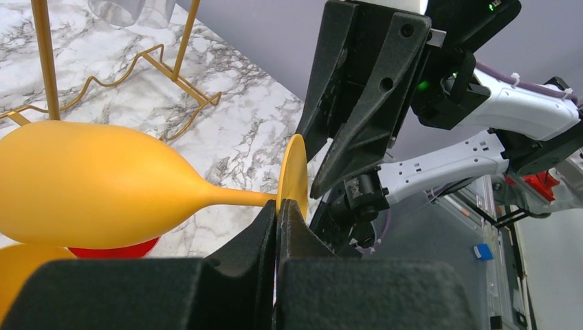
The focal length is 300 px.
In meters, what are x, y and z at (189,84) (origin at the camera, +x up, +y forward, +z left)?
(0.176, 0.622, 0.220)

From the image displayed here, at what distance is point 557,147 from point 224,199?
18.29 inches

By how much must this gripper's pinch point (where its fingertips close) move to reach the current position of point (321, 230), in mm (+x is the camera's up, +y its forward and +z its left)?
(-104, 438, -60)

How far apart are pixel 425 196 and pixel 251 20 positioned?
66.5 centimetres

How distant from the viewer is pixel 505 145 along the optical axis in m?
0.454

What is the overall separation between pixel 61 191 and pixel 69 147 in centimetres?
2.2

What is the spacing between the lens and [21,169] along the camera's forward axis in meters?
0.132

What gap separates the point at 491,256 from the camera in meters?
0.813

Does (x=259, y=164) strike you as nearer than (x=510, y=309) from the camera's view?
Yes

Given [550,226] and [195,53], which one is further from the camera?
[550,226]

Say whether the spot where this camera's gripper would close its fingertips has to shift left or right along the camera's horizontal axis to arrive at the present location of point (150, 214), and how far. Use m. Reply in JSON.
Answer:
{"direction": "left", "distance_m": 0.063}

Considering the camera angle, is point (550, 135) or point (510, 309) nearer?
point (550, 135)

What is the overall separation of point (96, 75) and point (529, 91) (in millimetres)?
670

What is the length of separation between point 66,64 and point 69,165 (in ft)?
1.672

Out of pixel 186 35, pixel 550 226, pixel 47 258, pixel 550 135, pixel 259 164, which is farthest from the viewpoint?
pixel 550 226

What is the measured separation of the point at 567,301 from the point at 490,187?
163.2 centimetres

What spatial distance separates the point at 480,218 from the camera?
92.5 cm

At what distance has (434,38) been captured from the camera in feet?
0.624

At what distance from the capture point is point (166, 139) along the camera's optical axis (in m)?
0.535

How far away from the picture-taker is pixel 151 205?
0.475 feet

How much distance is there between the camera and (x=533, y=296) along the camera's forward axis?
2.153m

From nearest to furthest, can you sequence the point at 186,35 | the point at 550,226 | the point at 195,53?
1. the point at 186,35
2. the point at 195,53
3. the point at 550,226

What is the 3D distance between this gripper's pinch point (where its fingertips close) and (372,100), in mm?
88

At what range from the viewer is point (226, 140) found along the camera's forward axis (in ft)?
1.975

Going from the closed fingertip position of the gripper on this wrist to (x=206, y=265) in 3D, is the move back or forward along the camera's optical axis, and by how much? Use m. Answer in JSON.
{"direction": "back", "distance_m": 0.114}

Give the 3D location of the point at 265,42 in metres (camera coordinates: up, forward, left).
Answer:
(0.326, 0.771, 0.074)

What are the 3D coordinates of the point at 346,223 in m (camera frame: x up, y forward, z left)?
(-0.108, 0.590, -0.104)
